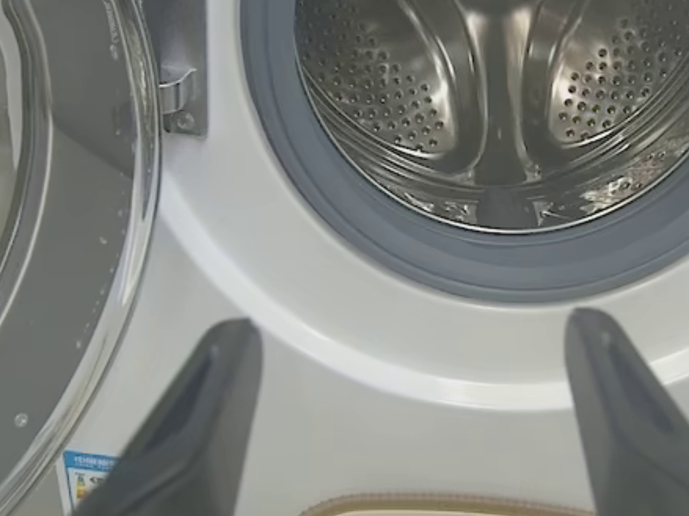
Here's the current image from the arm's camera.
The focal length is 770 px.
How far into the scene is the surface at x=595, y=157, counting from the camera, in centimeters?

46.1 centimeters.

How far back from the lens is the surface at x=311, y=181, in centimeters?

46.5 centimeters.

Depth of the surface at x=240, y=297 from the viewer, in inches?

19.7 inches.

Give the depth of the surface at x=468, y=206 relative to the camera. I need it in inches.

19.0 inches.

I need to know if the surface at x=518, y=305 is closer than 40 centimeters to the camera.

No.

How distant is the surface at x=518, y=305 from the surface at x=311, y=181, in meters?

0.161 meters.

